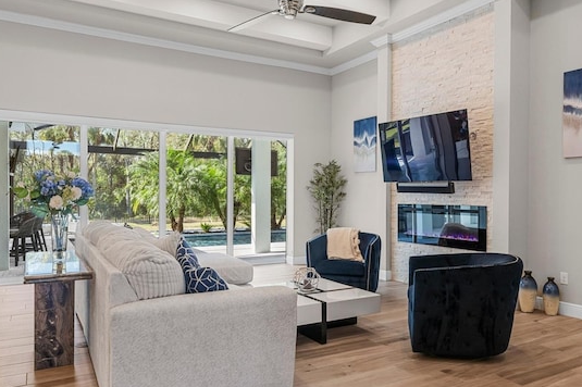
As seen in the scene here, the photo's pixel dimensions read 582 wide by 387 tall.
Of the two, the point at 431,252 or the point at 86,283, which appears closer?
the point at 86,283

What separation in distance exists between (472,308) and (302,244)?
4.82m

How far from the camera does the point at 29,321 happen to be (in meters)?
4.39

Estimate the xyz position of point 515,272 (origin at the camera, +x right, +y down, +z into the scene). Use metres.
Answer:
(1.65, 0.58, 3.31)

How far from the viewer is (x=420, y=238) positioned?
604 cm

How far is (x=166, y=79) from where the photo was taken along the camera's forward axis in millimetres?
6806

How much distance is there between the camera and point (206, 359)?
7.88 feet

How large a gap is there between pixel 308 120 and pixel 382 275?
9.92 feet

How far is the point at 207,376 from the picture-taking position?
242 cm

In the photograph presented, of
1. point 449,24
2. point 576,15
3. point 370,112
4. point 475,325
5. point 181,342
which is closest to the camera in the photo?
point 181,342

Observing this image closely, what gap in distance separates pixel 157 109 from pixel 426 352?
201 inches

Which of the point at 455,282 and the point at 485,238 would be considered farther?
the point at 485,238

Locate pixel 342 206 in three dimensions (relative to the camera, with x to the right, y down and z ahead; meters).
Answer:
(0.88, 0.22, 7.82)

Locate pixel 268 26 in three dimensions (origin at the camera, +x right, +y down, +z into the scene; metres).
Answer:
(-0.32, -2.38, 6.56)

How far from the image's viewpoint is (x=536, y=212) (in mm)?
4862

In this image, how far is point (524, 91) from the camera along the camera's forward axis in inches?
194

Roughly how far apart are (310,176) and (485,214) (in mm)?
3462

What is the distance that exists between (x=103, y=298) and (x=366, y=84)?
585 cm

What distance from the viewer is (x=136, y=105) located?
6604mm

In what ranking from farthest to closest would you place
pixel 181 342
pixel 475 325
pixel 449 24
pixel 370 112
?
1. pixel 370 112
2. pixel 449 24
3. pixel 475 325
4. pixel 181 342

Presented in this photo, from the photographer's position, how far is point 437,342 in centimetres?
332

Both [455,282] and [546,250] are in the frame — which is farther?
[546,250]

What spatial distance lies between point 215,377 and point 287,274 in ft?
14.5
